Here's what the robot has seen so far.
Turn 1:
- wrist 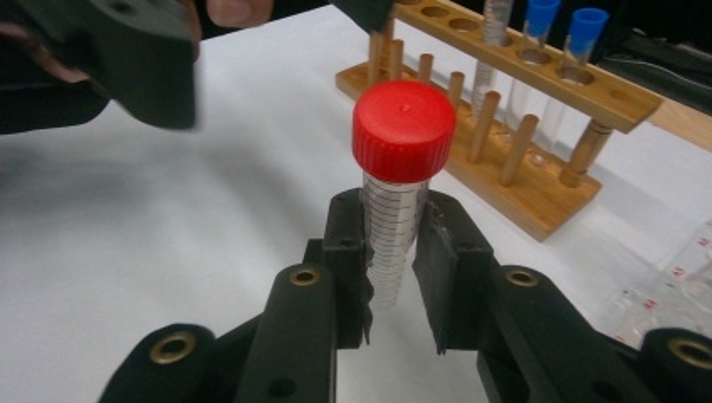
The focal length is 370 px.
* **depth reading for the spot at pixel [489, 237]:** 248mm.
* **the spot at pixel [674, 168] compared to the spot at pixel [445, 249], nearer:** The spot at pixel [445, 249].
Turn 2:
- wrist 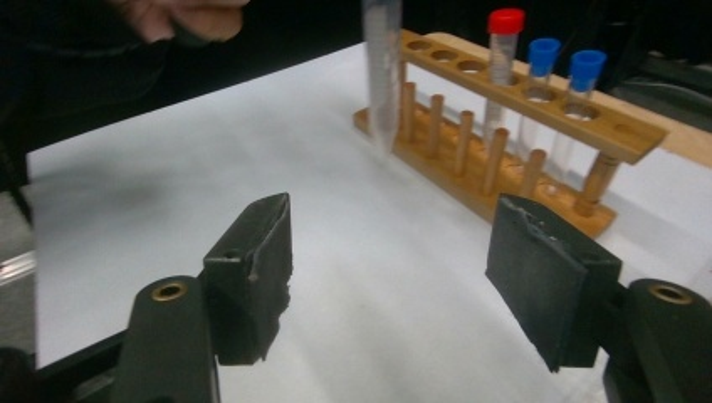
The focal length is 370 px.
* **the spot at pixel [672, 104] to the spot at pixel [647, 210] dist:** 1626mm.
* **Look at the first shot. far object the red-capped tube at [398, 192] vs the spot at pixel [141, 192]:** The spot at pixel [141, 192].
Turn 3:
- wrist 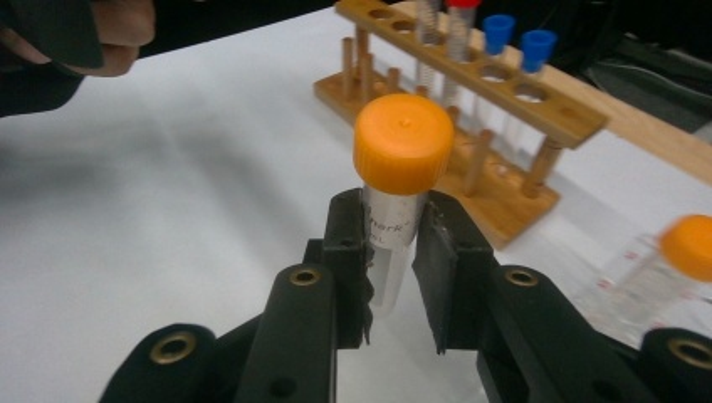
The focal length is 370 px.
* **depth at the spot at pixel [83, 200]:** 284mm.
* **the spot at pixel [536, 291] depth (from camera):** 67mm.
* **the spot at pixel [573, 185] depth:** 298mm.
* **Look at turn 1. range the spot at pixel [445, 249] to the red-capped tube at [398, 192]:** 16mm.
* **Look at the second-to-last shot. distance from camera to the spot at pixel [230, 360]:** 75mm.
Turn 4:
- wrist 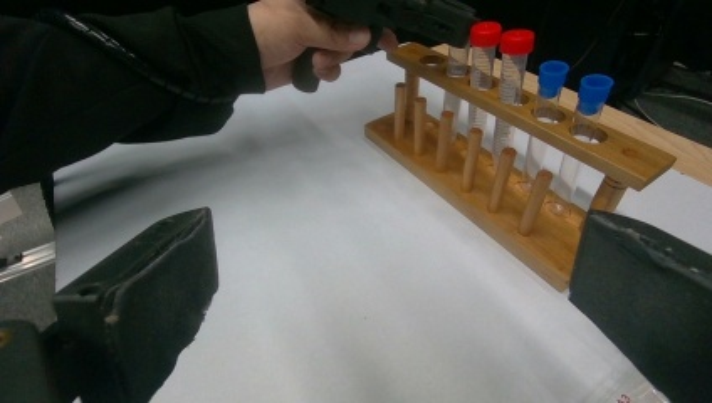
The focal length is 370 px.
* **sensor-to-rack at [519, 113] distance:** 259mm.
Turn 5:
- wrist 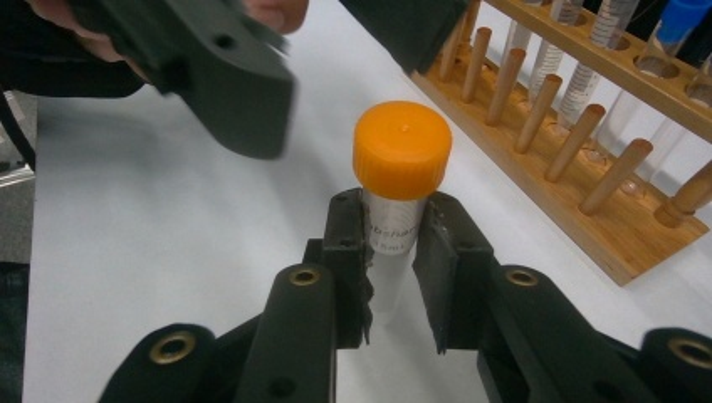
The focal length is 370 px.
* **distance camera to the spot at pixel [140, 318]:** 198mm.
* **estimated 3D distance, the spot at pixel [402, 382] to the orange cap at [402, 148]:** 155mm.
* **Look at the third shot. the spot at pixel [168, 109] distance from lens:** 361mm.
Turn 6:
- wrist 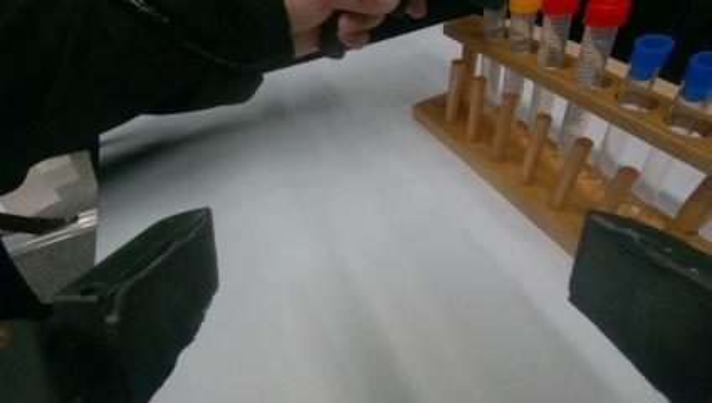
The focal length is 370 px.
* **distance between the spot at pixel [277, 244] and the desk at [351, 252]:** 57mm.
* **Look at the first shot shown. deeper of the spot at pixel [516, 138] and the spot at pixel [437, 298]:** The spot at pixel [516, 138].
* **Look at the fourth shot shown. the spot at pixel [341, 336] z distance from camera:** 237mm.
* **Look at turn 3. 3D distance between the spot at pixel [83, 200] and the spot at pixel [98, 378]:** 148mm.
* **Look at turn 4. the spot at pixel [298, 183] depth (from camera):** 348mm.
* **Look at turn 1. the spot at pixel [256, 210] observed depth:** 265mm.
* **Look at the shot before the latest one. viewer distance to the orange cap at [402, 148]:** 61mm.
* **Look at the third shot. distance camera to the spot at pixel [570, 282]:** 240mm.
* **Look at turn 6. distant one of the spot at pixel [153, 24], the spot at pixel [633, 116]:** The spot at pixel [153, 24].
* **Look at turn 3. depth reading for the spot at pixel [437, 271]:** 85mm.
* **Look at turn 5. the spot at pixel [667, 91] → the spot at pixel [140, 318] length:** 301mm.
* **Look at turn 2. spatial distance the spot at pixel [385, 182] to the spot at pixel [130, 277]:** 215mm.
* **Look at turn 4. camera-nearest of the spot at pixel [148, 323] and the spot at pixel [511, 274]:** The spot at pixel [148, 323].
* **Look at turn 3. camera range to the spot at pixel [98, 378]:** 200mm.
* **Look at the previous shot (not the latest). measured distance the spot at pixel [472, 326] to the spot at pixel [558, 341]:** 28mm.
